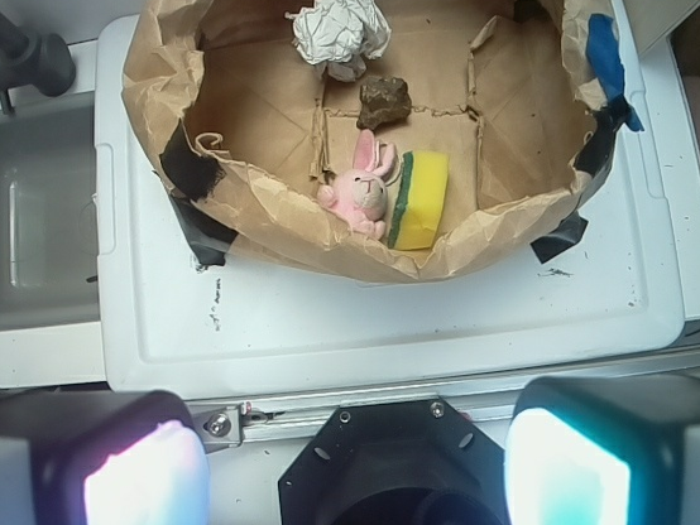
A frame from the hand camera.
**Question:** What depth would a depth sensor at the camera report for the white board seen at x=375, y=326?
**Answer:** The depth of the white board seen at x=375, y=326 is 11 inches.

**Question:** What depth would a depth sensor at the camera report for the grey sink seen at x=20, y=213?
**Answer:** The depth of the grey sink seen at x=20, y=213 is 15 inches.

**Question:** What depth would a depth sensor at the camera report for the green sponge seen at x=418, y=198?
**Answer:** The depth of the green sponge seen at x=418, y=198 is 10 inches.

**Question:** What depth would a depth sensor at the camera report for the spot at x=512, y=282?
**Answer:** The depth of the spot at x=512, y=282 is 11 inches.

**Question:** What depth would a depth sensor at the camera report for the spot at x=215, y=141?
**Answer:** The depth of the spot at x=215, y=141 is 7 inches.

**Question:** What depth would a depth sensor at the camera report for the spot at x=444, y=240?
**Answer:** The depth of the spot at x=444, y=240 is 6 inches.

